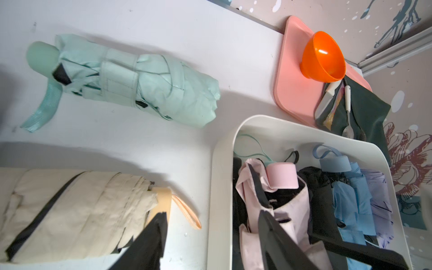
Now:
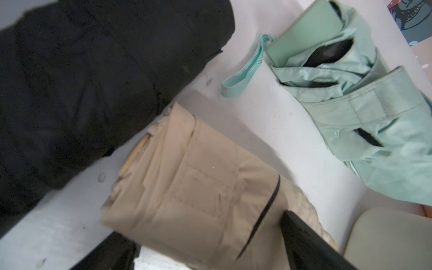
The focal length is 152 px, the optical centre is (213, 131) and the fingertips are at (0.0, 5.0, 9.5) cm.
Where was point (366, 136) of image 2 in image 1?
[141, 103]
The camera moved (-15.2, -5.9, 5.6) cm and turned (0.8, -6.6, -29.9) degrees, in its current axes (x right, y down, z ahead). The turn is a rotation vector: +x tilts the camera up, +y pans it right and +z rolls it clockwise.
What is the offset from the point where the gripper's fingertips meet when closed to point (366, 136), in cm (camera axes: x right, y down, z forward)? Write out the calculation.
In image 1: (141, 103)
Lens distortion: small
Corrected for the turn = (141, 103) rotated by (-0.8, 6.6, 29.9) degrees = (182, 80)
Shift in x = 182 - 366 = -184 px
Pixels from centre = 182 - 213 = -31 px
Depth = (focal length × move right - pixels from centre × move ahead) / shift = (152 × (-15.2) - (-31) × 5.6) / (-184) = (-2310.4 - (-173.6)) / (-184) = -2136.8 / (-184) = 11.6 cm
Right of the camera = (x - centre x) × depth / focal length = (366 - 213) × 11.6 / 152 = 11.7 cm
Down from the camera = (y - centre y) × depth / focal length = (136 - 131) × 11.6 / 152 = 0.4 cm
Offset = (right, down, depth) - fingertips = (11.7, 0.4, 11.6) - (0.0, 5.0, 9.5) = (11.7, -4.6, 2.1) cm
Between the fingers? no
